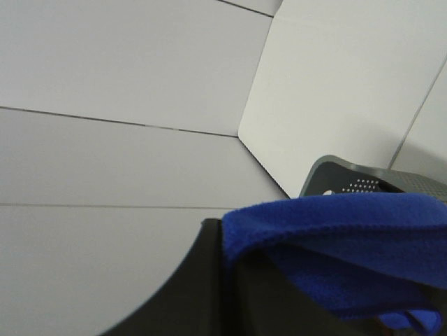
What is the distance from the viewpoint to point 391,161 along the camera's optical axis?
63.9 cm

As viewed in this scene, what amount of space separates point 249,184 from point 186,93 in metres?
0.350

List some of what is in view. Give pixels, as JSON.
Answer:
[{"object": "royal-blue plush towel", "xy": [336, 237]}]

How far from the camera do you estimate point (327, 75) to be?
2.680ft

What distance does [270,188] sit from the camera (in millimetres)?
933

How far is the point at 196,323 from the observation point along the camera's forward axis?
62mm

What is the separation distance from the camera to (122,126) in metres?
1.028

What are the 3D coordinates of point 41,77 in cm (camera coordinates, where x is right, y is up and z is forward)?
(-46.7, 19.4, 90.0)

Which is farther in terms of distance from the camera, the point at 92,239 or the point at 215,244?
the point at 92,239

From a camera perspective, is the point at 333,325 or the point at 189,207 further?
the point at 189,207

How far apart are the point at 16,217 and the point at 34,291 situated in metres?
0.164

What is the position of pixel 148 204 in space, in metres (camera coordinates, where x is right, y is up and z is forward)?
(-0.155, -0.107, 0.722)

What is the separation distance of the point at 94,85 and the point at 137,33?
0.606 ft

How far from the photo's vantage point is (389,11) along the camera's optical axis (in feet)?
2.223

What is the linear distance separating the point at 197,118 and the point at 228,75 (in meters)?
0.165

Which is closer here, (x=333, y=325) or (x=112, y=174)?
(x=333, y=325)

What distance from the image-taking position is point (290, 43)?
963mm

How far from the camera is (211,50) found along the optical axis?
40.45 inches
